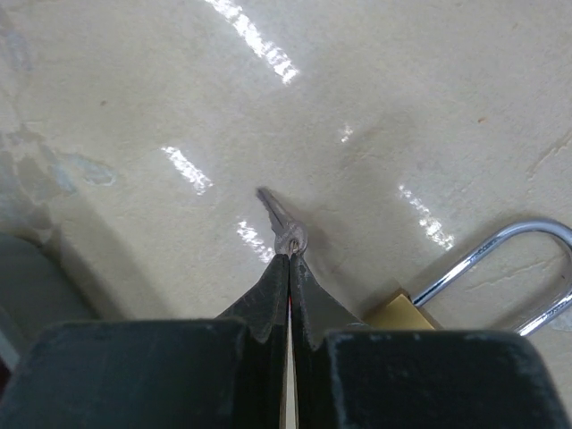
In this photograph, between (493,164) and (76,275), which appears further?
(76,275)

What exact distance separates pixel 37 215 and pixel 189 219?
0.096m

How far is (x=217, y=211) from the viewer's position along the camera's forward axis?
0.181 meters

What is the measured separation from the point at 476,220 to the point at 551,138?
45 millimetres

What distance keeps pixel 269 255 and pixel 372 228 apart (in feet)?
0.174

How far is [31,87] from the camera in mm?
189

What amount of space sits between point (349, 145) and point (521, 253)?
9.2 cm

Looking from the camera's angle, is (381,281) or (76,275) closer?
(381,281)

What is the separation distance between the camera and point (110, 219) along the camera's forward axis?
0.194 metres

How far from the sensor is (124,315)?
20.4cm

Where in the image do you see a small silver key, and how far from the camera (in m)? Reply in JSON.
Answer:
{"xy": [282, 222], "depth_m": 0.174}

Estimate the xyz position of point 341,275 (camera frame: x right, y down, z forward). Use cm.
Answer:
(2.4, 2.8, 17.5)

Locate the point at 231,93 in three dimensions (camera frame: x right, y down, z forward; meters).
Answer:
(-0.030, -0.061, 0.169)

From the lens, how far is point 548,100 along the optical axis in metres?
0.145

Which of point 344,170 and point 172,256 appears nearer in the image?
point 344,170

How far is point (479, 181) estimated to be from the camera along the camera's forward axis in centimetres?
15.6

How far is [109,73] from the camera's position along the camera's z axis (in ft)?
0.588

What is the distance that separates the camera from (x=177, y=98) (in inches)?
6.88
